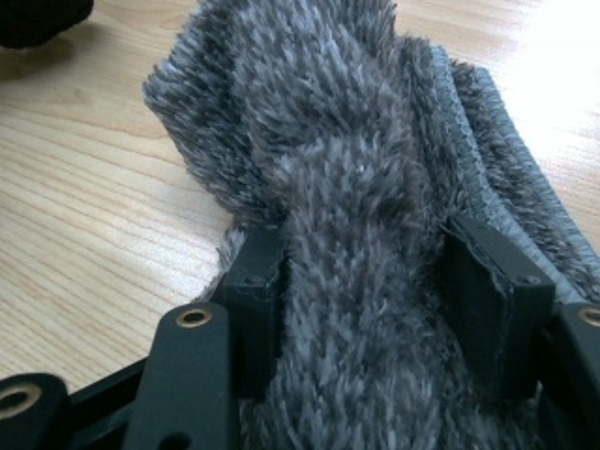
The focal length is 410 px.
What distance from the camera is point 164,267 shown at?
123 millimetres

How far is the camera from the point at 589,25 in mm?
164

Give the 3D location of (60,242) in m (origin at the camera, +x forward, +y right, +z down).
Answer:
(0.133, -0.074, 0.006)

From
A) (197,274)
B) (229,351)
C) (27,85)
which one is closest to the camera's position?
(229,351)

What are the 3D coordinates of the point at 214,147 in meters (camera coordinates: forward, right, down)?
(0.096, -0.019, -0.018)

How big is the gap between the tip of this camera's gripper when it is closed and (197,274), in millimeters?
50

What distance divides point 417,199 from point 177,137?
5.7 centimetres

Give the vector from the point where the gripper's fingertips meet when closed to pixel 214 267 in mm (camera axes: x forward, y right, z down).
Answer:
(7, -43, 6)

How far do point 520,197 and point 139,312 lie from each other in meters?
0.107

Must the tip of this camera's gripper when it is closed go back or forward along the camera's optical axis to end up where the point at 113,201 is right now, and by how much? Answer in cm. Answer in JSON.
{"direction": "forward", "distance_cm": 2.8}

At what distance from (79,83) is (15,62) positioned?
38 millimetres

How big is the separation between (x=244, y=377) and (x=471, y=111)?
0.098 metres

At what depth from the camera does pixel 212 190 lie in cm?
10.0

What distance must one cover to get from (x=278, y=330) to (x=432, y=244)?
1.54 inches

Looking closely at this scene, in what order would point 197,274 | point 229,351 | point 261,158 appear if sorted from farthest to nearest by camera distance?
point 197,274, point 261,158, point 229,351

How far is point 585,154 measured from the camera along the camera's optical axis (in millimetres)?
128

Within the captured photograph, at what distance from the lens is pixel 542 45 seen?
0.160 meters

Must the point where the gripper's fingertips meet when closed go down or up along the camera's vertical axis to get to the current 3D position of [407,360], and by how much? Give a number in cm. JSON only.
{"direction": "down", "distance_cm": 1.8}

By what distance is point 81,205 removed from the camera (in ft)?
0.459

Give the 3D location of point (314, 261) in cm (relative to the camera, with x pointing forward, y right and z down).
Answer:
(7.2, 0.3, 0.6)

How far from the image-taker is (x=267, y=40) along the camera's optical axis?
0.077 meters

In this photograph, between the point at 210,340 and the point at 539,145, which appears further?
the point at 539,145

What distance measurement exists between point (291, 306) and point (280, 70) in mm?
43

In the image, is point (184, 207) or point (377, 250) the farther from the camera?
point (184, 207)

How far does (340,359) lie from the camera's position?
6.8cm

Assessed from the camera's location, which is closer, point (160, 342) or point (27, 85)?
point (160, 342)

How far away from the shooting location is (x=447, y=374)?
80mm
